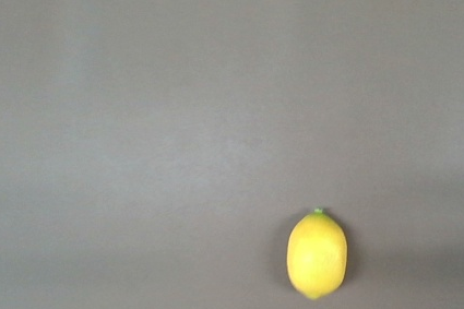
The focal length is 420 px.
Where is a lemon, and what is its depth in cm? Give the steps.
Location: (316, 258)
Endpoints: (317, 209), (317, 298)
Size in pixels = 298 − 209 = 89 px
Physical size ≈ 9.4 cm
Depth = focal length × physical size ÷ size in pixels = 420 × 9.4 ÷ 89 = 44.4 cm
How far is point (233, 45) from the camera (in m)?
0.47
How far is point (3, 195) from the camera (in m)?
0.51
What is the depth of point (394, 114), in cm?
45.8
